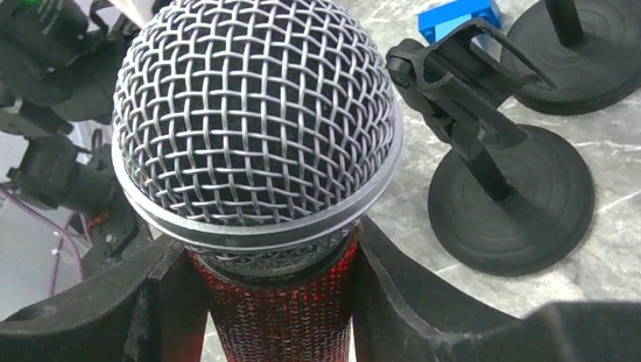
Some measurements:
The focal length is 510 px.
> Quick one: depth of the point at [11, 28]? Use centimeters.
25.9 cm
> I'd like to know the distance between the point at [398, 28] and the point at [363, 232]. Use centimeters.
42.6 cm
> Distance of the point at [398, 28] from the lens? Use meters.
0.510 m
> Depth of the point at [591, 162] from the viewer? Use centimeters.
35.7 cm
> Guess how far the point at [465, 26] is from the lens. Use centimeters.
21.4 cm
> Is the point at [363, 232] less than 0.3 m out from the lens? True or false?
True
